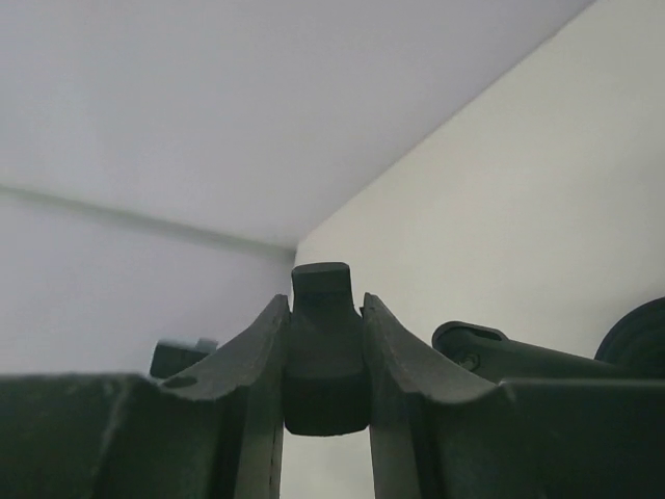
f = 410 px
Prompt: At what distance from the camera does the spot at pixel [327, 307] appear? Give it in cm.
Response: Depth: 15.7 cm.

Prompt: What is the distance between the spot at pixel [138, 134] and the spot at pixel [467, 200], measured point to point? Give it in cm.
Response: Estimated: 46.1 cm.

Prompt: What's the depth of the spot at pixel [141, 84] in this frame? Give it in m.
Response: 0.474 m or so.

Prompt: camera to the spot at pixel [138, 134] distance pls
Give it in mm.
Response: About 577 mm.

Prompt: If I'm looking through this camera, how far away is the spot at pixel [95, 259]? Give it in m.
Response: Looks like 0.859 m.

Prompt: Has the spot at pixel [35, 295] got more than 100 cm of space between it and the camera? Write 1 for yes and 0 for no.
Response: 0

